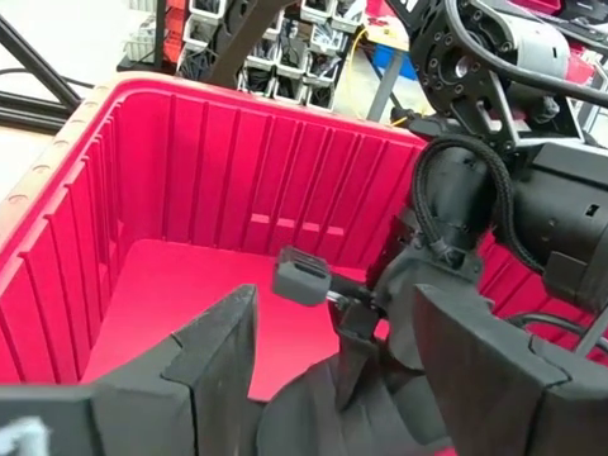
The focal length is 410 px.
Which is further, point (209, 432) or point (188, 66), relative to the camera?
point (188, 66)

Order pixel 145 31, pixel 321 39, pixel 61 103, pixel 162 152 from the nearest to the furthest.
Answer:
pixel 162 152 → pixel 61 103 → pixel 321 39 → pixel 145 31

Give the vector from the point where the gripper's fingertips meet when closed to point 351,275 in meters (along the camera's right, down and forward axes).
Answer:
(0.052, 0.041, 0.419)

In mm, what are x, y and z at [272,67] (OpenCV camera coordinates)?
(-163, -835, 2158)

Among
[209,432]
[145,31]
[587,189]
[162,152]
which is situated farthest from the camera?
[145,31]

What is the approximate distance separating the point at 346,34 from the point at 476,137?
2.097 m

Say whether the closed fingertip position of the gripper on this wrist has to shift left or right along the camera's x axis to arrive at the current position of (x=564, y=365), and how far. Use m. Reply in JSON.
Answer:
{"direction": "right", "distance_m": 0.033}

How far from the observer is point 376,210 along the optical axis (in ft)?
1.588

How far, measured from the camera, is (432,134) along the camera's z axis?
25.2cm

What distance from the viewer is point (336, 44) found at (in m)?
2.122

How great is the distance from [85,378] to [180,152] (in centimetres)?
23.3

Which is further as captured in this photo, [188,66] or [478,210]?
[188,66]

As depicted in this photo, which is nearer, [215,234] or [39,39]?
[215,234]

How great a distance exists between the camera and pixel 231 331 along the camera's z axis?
7.7cm

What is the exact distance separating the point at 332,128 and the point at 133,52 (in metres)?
2.649

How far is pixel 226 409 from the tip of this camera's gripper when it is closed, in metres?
0.043

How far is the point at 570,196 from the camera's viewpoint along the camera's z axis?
0.675 feet

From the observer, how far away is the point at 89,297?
34.0cm

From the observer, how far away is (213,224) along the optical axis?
19.35 inches

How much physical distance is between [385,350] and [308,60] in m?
2.102

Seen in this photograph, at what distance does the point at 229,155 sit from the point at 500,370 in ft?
1.303

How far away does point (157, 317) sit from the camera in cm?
42.1

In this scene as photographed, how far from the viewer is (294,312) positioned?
0.470 metres

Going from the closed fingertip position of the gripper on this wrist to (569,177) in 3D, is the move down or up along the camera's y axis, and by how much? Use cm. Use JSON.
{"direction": "up", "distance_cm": 4.5}

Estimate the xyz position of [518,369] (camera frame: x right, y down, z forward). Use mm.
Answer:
(33, 22, 65)

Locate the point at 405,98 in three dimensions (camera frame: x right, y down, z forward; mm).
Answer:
(864, -1102, 3540)
